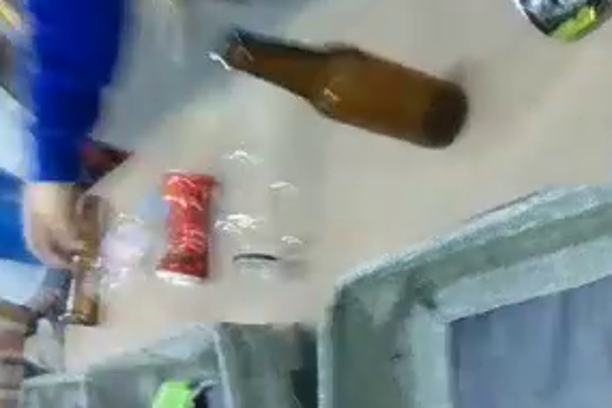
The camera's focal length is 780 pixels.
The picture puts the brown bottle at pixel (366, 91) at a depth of 526 millimeters.
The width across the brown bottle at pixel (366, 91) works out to 48 millimeters.
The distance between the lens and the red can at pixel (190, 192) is 852 millimeters.
